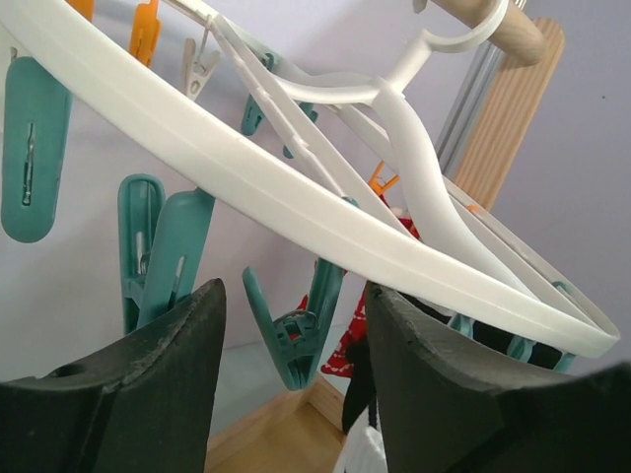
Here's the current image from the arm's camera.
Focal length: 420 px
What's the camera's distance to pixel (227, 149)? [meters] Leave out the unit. 0.100
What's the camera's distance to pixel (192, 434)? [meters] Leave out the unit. 0.099
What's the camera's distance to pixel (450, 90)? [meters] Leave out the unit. 0.709
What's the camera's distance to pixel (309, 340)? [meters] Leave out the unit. 0.146
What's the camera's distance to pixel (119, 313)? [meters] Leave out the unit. 0.581
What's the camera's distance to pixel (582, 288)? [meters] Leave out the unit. 0.622
